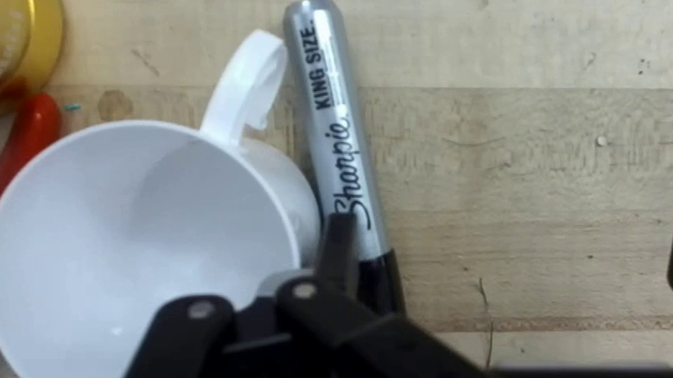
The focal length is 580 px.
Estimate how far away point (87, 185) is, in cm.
15.5
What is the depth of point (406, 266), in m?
0.221
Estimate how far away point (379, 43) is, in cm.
21.4
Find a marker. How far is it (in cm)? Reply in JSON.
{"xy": [345, 138], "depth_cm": 19.6}
